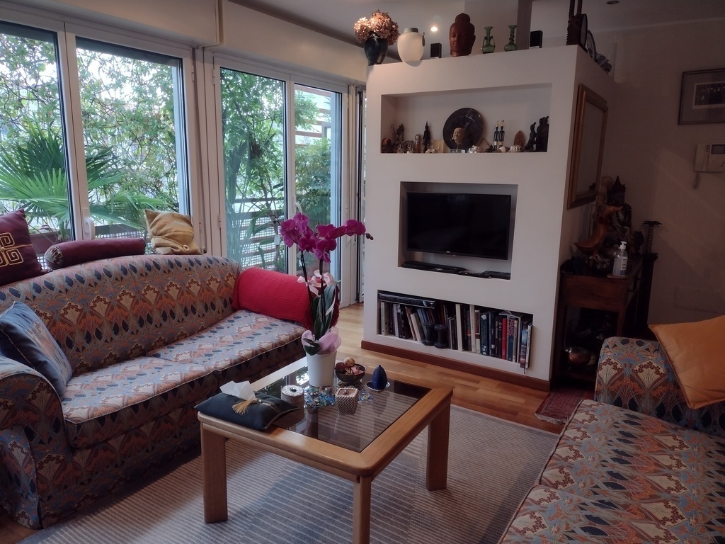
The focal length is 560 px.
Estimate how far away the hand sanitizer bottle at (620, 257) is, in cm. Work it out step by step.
Edge pixels: (623, 241), (618, 277)
True size ~ 21.9 cm
Apparent size = sqrt((623 - 618)**2 + (277 - 241)**2) = 36 px
Distance = focal length * true size / apparent size = 560 * 21.9 / 36 = 340.7 cm
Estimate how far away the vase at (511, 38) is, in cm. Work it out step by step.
Edge pixels: (510, 24), (510, 51)
True size ~ 16.1 cm
Apparent size = 51 - 24 = 27 px
Distance = focal length * true size / apparent size = 560 * 16.1 / 27 = 333.9 cm
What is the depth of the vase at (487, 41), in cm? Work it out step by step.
Edge pixels: (488, 25), (488, 53)
True size ~ 17.2 cm
Apparent size = 53 - 25 = 28 px
Distance = focal length * true size / apparent size = 560 * 17.2 / 28 = 344.0 cm
